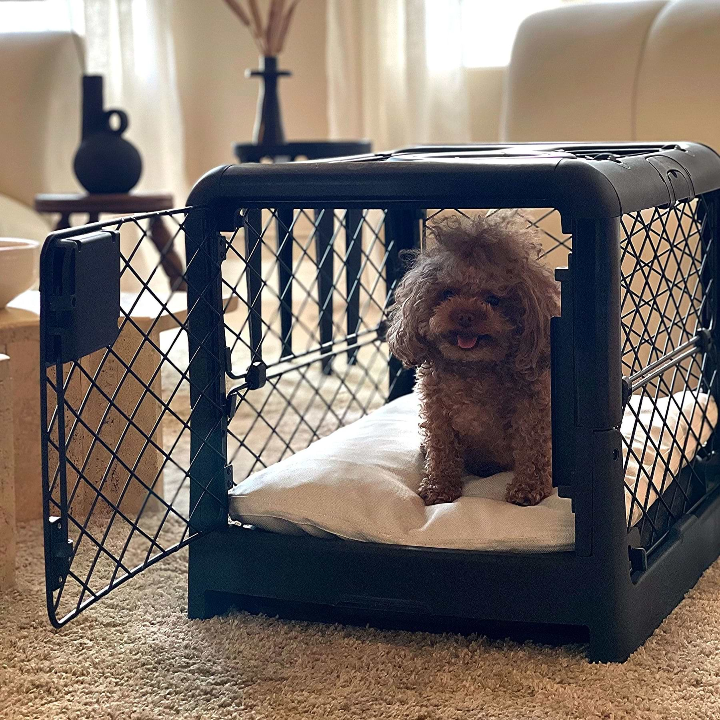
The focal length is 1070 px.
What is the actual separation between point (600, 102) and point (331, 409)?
0.93 meters

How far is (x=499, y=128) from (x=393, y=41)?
390 millimetres

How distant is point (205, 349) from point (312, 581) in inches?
10.3

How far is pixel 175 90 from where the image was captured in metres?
3.38

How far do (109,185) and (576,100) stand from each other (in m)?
1.08

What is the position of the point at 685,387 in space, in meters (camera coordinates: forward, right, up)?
(1.27, 0.39, -0.03)

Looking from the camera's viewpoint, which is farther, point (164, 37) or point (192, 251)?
point (164, 37)

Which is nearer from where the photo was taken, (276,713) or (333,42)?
(276,713)

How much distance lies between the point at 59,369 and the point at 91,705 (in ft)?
1.05

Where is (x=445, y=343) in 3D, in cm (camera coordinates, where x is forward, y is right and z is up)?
(113, 9, 2)

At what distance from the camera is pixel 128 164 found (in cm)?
248

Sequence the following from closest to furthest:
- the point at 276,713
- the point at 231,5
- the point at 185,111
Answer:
the point at 276,713
the point at 231,5
the point at 185,111

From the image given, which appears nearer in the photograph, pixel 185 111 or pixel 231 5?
pixel 231 5

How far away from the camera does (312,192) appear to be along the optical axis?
1.04 m

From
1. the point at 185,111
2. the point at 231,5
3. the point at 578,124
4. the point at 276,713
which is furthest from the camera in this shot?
the point at 185,111

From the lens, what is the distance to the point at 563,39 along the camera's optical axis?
7.02 ft

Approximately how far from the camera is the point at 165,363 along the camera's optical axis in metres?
2.01

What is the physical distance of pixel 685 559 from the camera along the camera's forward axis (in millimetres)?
1182

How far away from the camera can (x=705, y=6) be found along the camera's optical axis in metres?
1.95

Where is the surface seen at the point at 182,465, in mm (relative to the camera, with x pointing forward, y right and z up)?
(1762, -291, -173)

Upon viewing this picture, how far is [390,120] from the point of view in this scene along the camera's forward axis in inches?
121

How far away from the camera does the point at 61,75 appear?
3.06 metres

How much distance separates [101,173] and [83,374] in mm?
1547
